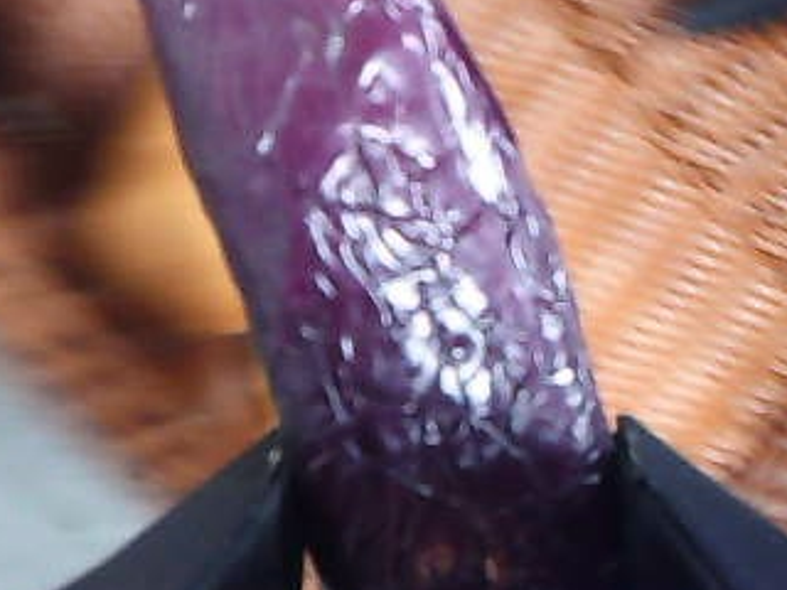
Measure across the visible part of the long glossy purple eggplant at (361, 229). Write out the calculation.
Actual span ≈ 3.3 cm
Opposite edges: (232, 269), (526, 179)
Span in pixels = √((526 − 232)² + (269 − 179)²) = 307 px
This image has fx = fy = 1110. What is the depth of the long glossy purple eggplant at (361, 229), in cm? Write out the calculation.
Depth = focal length × actual span / span in pixels = 1110 × 3.3 / 307 = 11.9 cm
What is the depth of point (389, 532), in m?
0.117
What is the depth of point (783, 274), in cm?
38.8
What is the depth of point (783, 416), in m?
0.390
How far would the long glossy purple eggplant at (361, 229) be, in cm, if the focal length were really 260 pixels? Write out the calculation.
Depth = focal length × actual span / span in pixels = 260 × 3.3 / 307 = 2.8 cm
